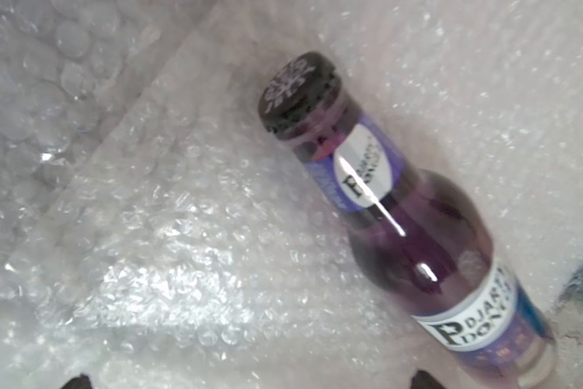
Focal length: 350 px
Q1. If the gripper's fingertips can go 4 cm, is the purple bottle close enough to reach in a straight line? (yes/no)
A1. No.

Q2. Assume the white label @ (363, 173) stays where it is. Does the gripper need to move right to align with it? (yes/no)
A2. Yes.

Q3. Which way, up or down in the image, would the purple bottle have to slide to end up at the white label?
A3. Up.

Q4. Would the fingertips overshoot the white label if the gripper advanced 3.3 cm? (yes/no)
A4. No.

